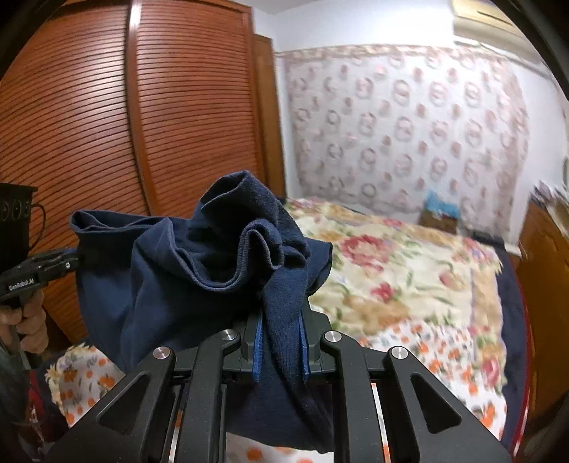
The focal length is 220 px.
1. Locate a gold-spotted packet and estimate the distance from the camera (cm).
gold-spotted packet not visible
2. Where in the image do you see a floral blanket, and how far from the camera (in cm)?
x=409, y=271, 81.7 cm
3. Range to the spot at x=239, y=93 (cm)? Leave out the unit.
99.6
4. Straight-line distance, the slatted wooden wardrobe near x=107, y=118 to the spot at x=331, y=108 (cm)? Leave out the unit.
176.6
